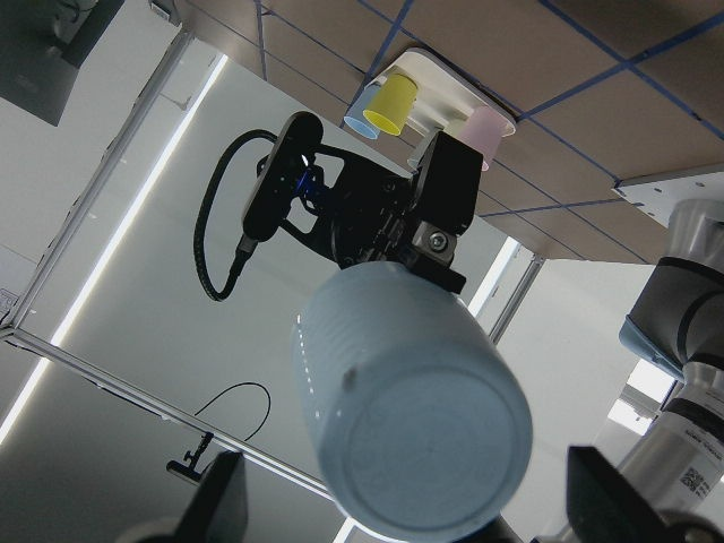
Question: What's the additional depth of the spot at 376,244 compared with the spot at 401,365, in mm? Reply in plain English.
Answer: I'd say 158 mm.

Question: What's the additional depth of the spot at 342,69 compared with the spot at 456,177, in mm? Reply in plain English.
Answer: I'd say 792 mm.

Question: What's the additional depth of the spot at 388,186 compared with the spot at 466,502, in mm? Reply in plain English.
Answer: I'd say 162 mm.

